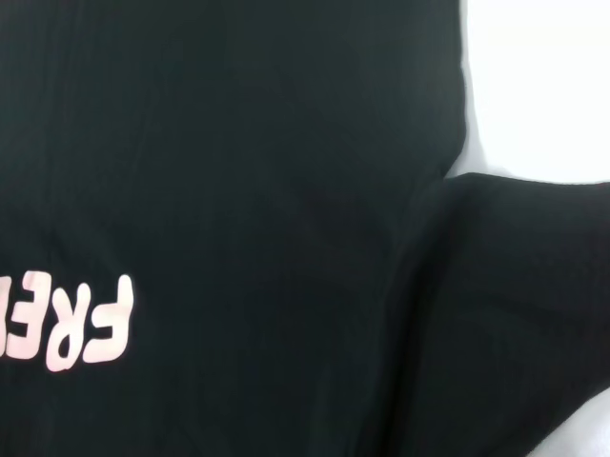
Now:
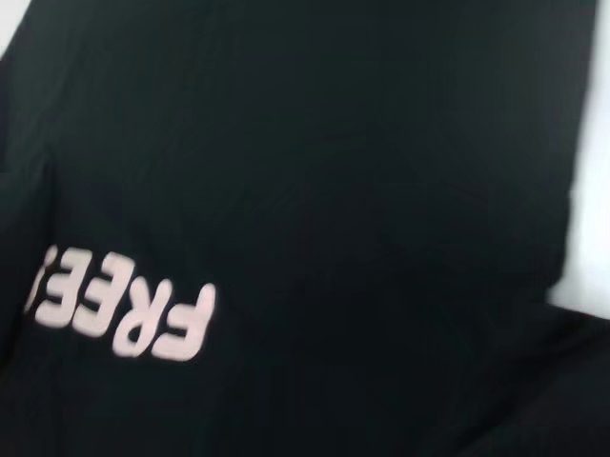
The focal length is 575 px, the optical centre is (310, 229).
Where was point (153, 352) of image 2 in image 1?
[85, 358]
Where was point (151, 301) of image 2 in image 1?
[73, 308]
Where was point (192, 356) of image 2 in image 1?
[122, 351]
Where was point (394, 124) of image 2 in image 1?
[268, 50]
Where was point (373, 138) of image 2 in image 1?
[251, 72]
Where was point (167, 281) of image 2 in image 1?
[84, 284]
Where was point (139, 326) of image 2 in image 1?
[67, 336]
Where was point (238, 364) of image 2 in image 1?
[167, 345]
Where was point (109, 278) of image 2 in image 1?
[30, 298]
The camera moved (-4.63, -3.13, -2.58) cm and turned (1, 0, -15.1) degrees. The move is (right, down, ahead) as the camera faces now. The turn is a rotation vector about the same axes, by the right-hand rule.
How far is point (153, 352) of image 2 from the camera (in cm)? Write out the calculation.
In image 1: (85, 358)
Lens distortion: small
Without the rotation = (85, 358) rotated by (-1, 0, 15.1) degrees = (57, 305)
Disparity in x = 57 - 153 = -96 px
Pixels from centre = 57 - 310 = -253 px
Depth = (focal length · move right - pixels from centre · move ahead) / disparity = (575 · (-4.63) - (-253) · (-2.58)) / (-96) = (-2662.25 - 652.74) / (-96) = -3314.99 / (-96) = 34.5 cm
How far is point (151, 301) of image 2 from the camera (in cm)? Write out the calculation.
In image 1: (73, 308)
Lens distortion: small
Without the rotation = (73, 308) rotated by (-1, 0, 15.1) degrees = (59, 253)
Disparity in x = 59 - 151 = -92 px
Pixels from centre = 59 - 310 = -251 px
Depth = (focal length · move right - pixels from centre · move ahead) / disparity = (575 · (-4.63) - (-251) · (-2.58)) / (-92) = (-2662.25 - 647.58) / (-92) = -3309.83 / (-92) = 36.0 cm
